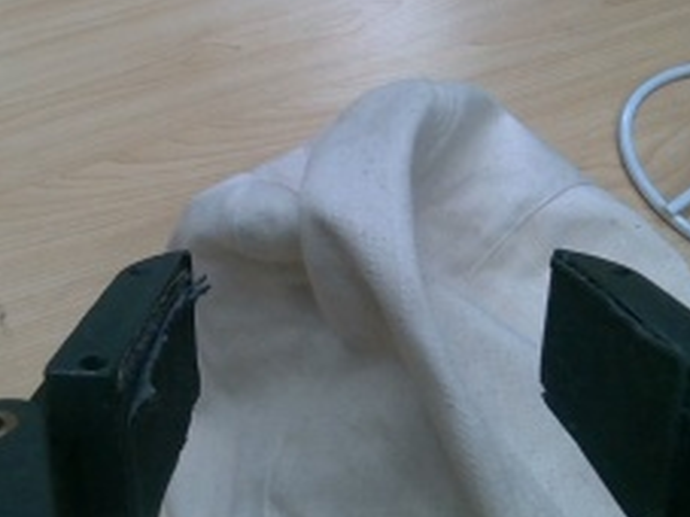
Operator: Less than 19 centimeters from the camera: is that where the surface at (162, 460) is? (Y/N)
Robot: Y
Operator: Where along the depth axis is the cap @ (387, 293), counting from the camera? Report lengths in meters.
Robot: 0.139 meters
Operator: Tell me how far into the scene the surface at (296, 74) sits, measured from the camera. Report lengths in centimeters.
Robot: 34.1 centimeters
